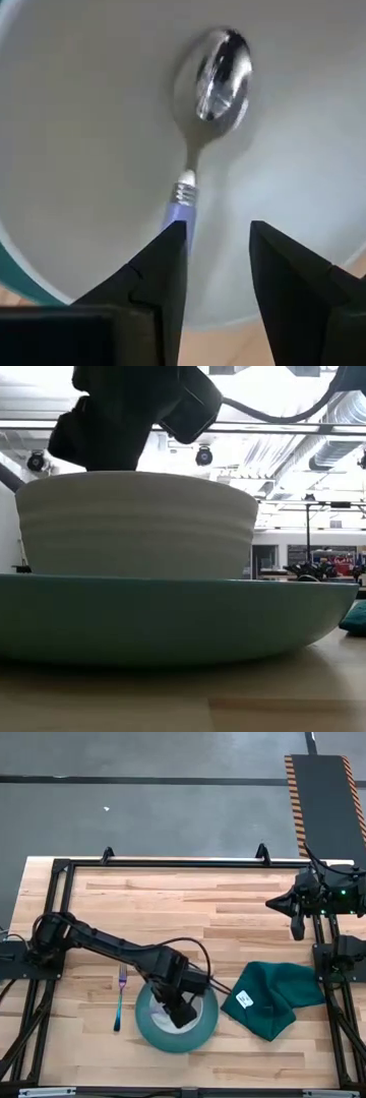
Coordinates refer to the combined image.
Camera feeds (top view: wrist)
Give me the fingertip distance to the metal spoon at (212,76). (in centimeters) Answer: About 7.9 cm straight-line.
